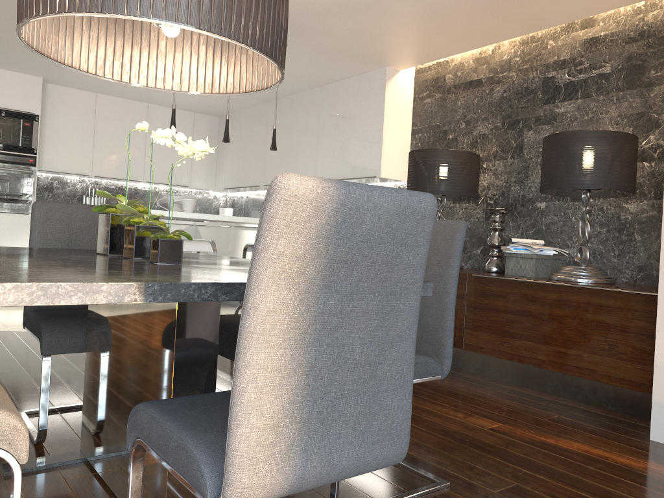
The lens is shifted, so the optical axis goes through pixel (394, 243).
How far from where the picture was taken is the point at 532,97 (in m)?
4.48

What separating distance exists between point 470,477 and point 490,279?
1.83m

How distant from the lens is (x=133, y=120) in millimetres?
7311

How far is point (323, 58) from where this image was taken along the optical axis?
5.17m

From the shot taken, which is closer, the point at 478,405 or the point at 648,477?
the point at 648,477

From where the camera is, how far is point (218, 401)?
1.27 metres

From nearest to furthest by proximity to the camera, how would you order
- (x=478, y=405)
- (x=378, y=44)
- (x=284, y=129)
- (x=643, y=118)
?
1. (x=478, y=405)
2. (x=643, y=118)
3. (x=378, y=44)
4. (x=284, y=129)

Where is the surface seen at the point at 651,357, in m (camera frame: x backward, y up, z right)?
(-2.99, -0.60, 1.34)

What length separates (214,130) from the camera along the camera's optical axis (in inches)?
316

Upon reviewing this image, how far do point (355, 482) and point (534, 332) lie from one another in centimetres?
183

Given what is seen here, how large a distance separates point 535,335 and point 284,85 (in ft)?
13.3

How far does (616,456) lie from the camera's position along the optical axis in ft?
8.09

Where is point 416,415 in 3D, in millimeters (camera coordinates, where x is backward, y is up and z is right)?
(-2879, -871, 109)

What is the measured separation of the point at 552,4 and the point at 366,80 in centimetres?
220

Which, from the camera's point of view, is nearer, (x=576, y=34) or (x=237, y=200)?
(x=576, y=34)

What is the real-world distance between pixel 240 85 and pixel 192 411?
1.35 metres

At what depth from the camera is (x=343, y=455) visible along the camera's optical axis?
1052mm

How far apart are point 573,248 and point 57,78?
5.88m

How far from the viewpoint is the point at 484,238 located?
4.78 meters

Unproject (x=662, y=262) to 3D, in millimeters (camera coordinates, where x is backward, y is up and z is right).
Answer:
(-2709, -93, 1271)

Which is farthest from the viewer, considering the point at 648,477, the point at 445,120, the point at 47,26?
the point at 445,120

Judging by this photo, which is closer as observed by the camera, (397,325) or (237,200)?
(397,325)

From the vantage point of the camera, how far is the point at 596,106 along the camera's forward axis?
4.06 m
